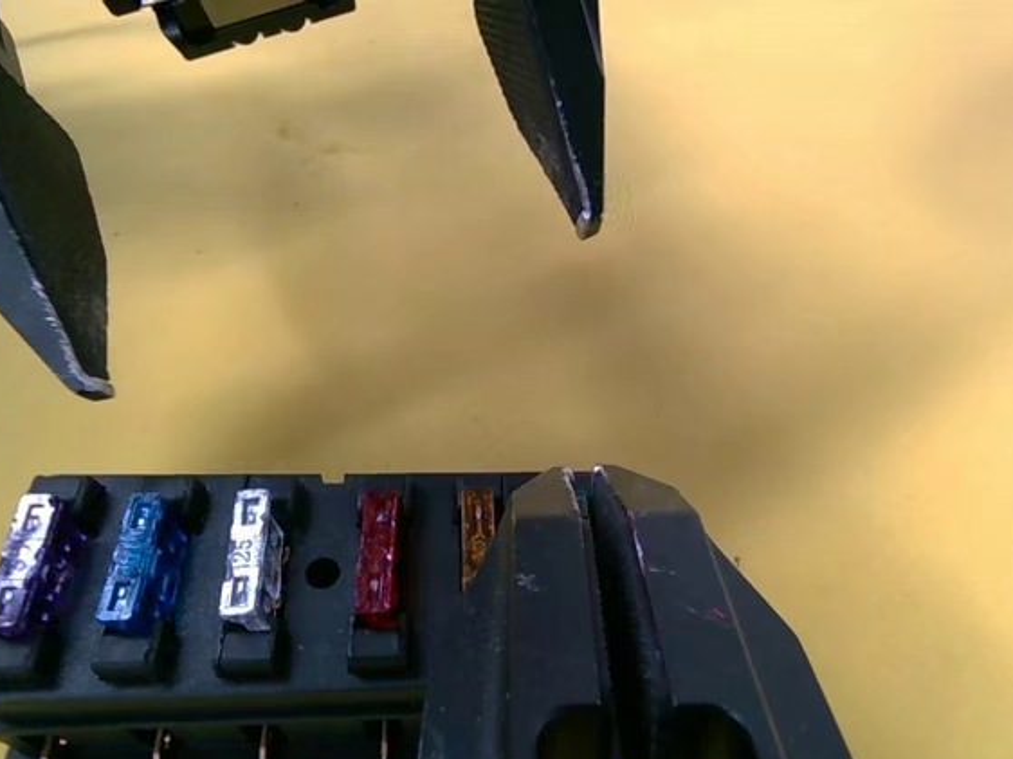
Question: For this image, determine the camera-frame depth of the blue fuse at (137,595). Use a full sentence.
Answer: Looking through the camera, the blue fuse at (137,595) is about 99 millimeters away.

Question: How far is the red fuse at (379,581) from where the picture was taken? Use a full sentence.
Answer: Along the camera's viewing axis, the red fuse at (379,581) is 104 millimeters out.

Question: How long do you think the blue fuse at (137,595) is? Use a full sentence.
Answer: The real-world length of the blue fuse at (137,595) comes to approximately 22 millimeters.

